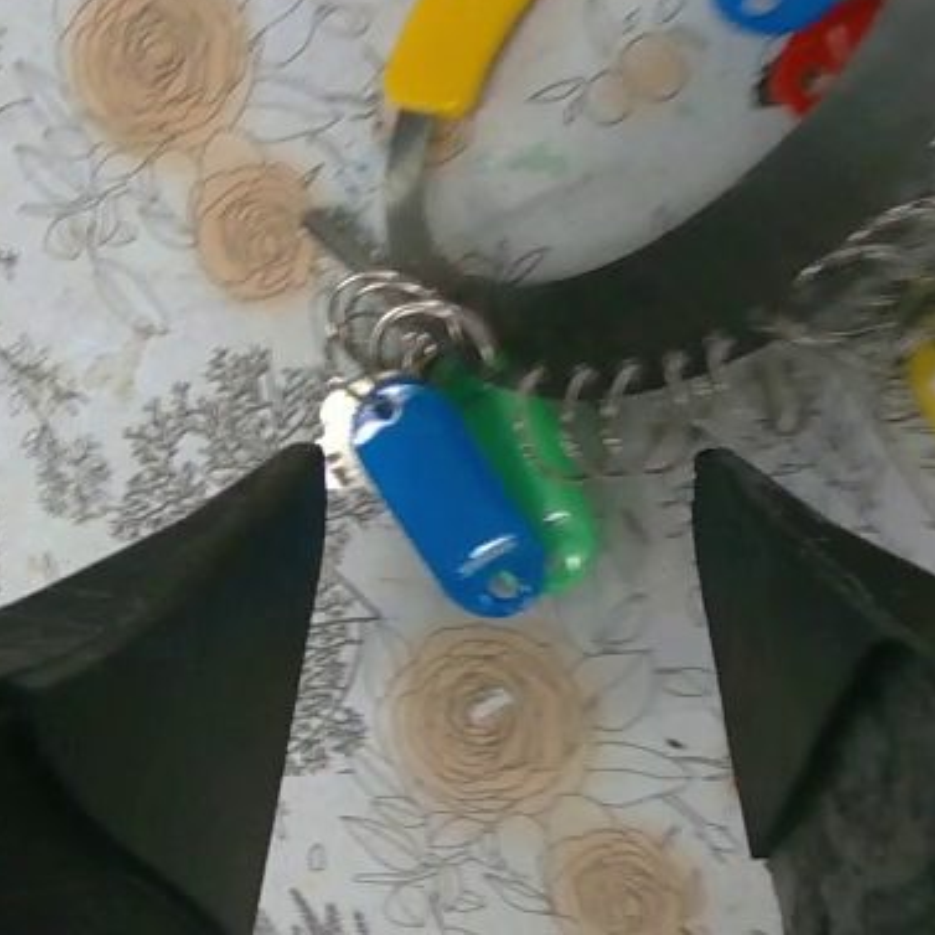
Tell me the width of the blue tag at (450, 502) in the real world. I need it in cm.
1.9 cm.
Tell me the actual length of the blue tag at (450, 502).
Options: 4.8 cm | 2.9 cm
4.8 cm
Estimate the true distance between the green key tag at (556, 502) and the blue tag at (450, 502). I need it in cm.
1.9 cm.
